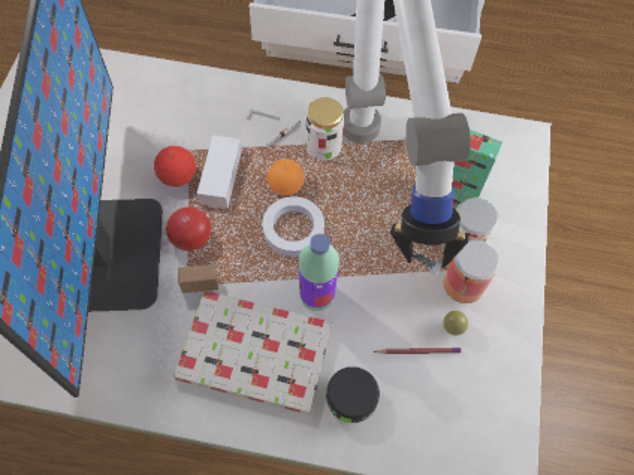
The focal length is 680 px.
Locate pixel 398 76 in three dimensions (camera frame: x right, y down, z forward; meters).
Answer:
(0.266, -0.525, 2.222)

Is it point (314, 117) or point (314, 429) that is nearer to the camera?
point (314, 429)

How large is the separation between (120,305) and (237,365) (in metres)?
0.234

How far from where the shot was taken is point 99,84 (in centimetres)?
116.1

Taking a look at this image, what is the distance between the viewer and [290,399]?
1.098 m

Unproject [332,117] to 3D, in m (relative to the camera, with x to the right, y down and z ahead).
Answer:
(0.028, -0.219, 1.239)

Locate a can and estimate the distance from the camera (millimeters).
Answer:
(471, 272), 1110 millimeters

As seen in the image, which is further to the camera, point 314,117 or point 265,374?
point 314,117

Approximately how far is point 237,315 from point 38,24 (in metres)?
0.545

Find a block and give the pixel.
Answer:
(219, 172)

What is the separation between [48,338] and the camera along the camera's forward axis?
0.878 m

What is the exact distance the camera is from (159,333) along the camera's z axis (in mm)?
1166

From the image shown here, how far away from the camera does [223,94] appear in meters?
1.404

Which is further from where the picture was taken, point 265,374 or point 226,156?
point 226,156

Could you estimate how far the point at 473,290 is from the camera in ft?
3.762

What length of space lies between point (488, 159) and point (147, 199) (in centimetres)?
62.1

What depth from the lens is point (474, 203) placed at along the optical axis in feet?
3.838

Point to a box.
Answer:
(198, 278)

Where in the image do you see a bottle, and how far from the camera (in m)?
[317,274], 1.061 m

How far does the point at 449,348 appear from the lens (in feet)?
3.791

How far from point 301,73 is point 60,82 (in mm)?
1337
